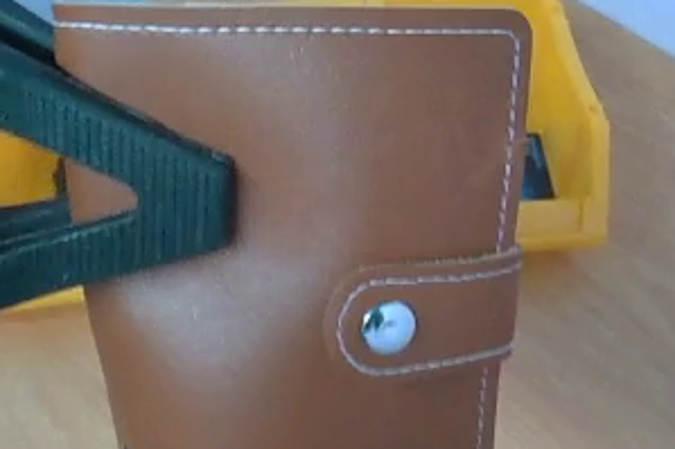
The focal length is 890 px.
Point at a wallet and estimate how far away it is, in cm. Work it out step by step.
Pixel: (303, 371)
Opposite edges: (91, 285), (518, 285)
Span in pixels = 518 − 91 = 427 px
True span ≈ 7.7 cm
Distance = focal length × true span / span in pixels = 890 × 7.7 / 427 = 16.0 cm
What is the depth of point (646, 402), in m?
0.48
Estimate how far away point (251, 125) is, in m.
0.15
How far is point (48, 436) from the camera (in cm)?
48.5
